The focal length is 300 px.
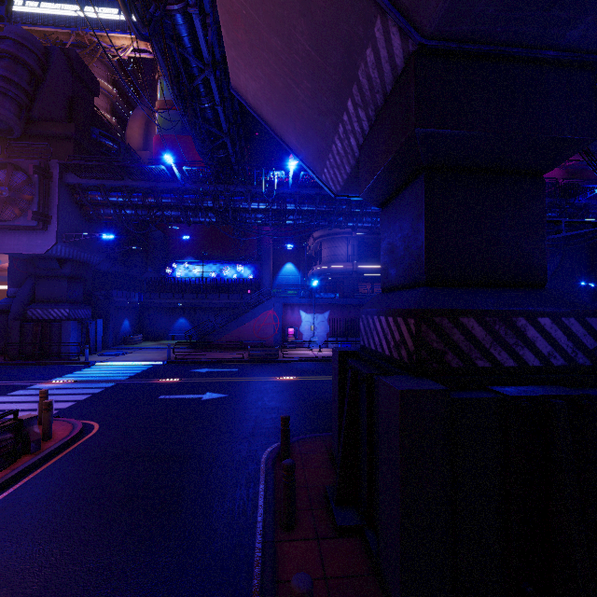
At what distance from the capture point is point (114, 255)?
90.7ft

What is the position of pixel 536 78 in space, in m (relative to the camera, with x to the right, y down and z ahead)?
(3.61, -3.33, 4.53)

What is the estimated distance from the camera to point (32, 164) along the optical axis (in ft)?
60.9

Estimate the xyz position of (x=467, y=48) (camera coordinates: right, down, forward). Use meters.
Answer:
(2.39, -3.54, 4.22)

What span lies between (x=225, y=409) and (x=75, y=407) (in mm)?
5878

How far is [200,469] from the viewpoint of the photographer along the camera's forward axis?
712cm

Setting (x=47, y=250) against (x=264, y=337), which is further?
(x=264, y=337)

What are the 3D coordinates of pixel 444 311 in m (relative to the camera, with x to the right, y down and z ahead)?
(2.09, 0.18, 4.27)

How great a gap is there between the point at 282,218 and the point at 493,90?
19.8 metres

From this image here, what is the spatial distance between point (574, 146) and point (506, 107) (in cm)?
132

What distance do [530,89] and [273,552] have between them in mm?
7975

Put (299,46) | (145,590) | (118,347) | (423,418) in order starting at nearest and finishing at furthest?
(423,418)
(145,590)
(299,46)
(118,347)

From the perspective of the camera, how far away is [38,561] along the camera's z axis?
14.9ft

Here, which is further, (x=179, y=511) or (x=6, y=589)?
(x=179, y=511)

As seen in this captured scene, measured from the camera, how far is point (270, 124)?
9.58m

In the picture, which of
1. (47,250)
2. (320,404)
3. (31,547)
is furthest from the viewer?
(47,250)

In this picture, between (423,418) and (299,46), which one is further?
(299,46)

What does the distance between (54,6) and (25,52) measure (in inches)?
1025

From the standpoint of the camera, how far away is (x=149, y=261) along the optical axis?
3450 centimetres

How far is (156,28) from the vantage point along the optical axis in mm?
9555

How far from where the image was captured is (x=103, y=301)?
86.9 ft

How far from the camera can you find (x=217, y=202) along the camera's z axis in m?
22.0

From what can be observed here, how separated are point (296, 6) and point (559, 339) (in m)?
7.10
